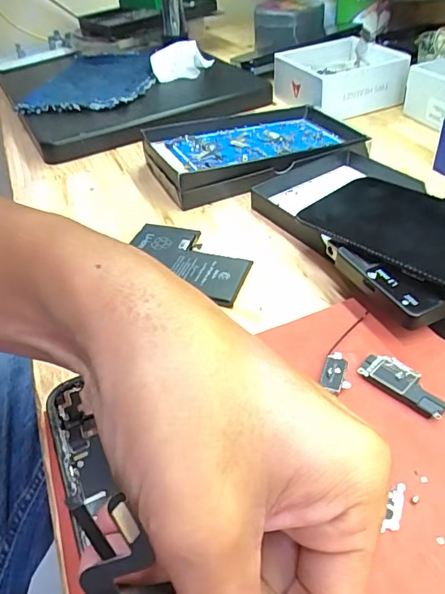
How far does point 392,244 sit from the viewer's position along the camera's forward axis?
0.26 meters

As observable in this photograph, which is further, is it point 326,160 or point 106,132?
point 106,132

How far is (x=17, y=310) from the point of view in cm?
15.7

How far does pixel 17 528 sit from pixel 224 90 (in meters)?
0.45

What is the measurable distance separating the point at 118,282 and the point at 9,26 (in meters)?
0.67

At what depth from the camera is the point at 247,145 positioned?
396mm

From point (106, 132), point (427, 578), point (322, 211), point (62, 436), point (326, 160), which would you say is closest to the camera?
point (427, 578)

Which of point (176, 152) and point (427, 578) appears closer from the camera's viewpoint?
point (427, 578)

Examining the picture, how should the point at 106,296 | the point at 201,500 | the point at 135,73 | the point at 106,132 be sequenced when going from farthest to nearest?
the point at 135,73 > the point at 106,132 > the point at 106,296 > the point at 201,500

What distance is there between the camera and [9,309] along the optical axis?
0.520 ft

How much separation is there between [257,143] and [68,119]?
0.20 meters

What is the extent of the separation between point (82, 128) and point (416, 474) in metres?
0.41

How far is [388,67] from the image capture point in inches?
16.30

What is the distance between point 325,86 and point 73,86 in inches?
11.39

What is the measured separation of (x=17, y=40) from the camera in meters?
0.64

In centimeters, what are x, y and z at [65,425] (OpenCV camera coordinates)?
(-7.0, 5.7, 20.7)

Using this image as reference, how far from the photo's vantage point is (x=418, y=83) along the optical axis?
1.380 feet

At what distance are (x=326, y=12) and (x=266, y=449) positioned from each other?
608mm

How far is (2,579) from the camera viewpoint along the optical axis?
35.7 cm

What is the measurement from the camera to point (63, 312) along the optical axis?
138 millimetres

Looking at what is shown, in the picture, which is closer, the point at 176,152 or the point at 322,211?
the point at 322,211

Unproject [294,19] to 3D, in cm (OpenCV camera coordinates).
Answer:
(8.3, -31.9, 53.4)

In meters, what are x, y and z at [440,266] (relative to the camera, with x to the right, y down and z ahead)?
(0.110, -0.016, 0.234)
